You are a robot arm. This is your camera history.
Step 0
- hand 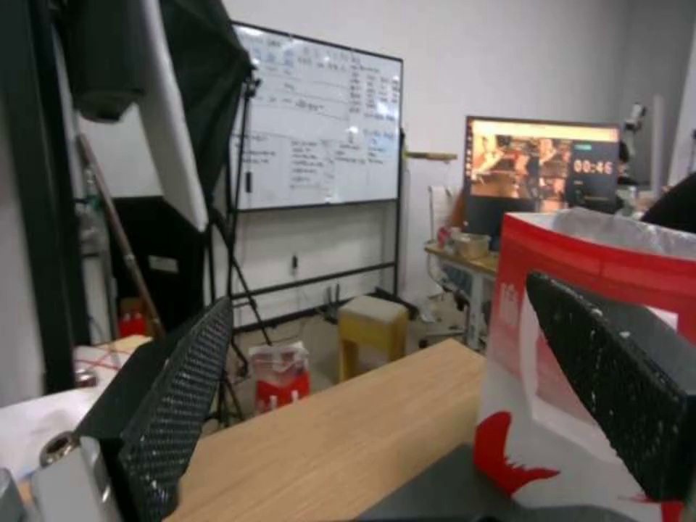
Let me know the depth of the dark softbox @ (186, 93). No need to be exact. about 941 millimeters
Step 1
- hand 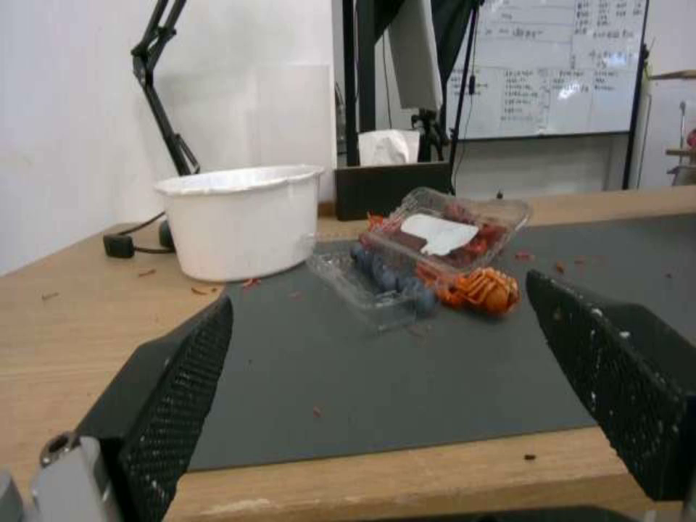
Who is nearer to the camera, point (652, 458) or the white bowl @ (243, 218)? point (652, 458)
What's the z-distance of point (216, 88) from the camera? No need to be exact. about 742 millimeters
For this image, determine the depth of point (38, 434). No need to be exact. about 234 millimeters
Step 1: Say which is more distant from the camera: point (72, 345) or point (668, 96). point (668, 96)
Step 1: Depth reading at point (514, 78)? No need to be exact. about 2432 millimeters
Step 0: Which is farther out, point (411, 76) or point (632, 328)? point (411, 76)
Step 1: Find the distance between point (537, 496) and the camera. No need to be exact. about 180 millimeters
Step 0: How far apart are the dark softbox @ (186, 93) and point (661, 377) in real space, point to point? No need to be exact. about 1063 millimeters
